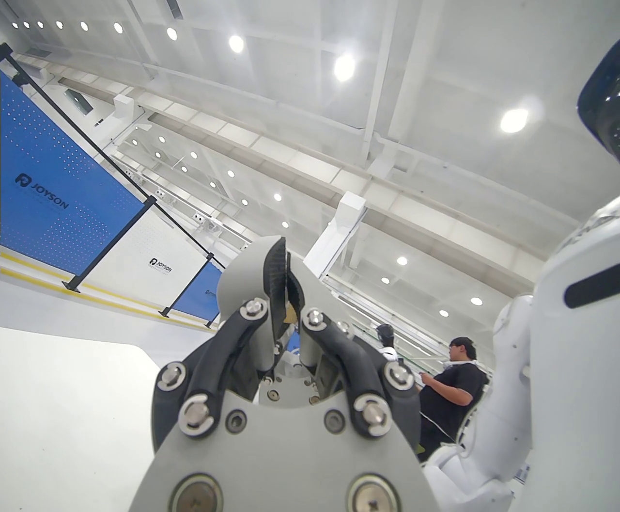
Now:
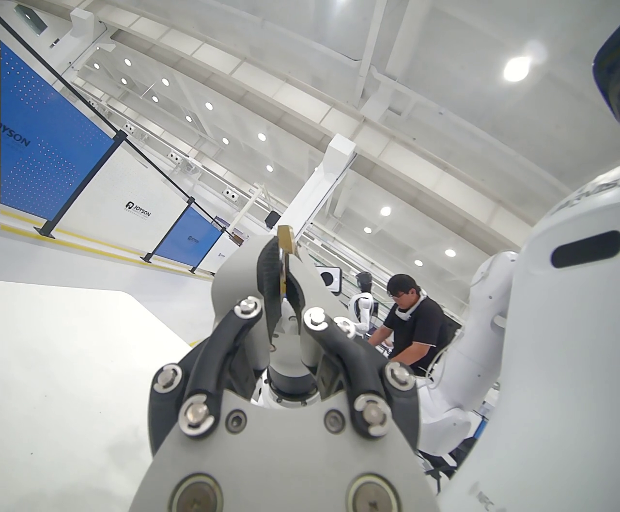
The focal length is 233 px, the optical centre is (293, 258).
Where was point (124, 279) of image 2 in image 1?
[141, 333]
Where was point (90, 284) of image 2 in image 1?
[107, 338]
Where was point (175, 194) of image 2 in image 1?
[196, 251]
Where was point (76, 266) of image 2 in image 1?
[97, 319]
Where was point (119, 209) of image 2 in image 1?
[143, 265]
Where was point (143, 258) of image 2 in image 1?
[161, 312]
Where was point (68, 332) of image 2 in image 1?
[75, 384]
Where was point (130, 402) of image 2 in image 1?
[126, 464]
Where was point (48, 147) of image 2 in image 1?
[84, 210]
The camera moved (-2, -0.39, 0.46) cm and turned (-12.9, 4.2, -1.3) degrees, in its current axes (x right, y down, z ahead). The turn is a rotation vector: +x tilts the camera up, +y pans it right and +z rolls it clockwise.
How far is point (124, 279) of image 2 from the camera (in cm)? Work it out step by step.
Same point in image 1: (141, 333)
Lens distortion: small
Corrected for the turn = (141, 333) rotated by (12.9, -4.2, 1.3) degrees = (122, 277)
Shift in x = 122 − 124 = -2 px, too small to triangulate
Estimated depth ≈ 226.4 cm
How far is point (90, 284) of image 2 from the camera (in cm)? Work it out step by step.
Same point in image 1: (107, 338)
Lens distortion: too large to triangulate
Estimated depth ≈ 174.9 cm
